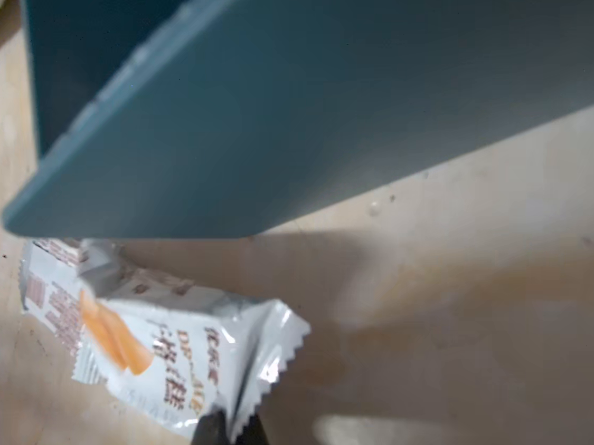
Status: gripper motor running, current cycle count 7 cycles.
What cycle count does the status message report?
7 cycles
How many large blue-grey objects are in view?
There is one large blue-grey object.
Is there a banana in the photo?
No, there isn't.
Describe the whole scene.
A large blue-grey object with smooth, flat sides fills the top of the view above a pale tan surface. At the lower left is shiny white food packaging with an orange picture and printed writing, and a dark gripper tip shows at the bottom edge.
how far away is the spot at [292, 320] from the camera in this shot
Round it. Answer in a sentence.
The depth is 8 cm.
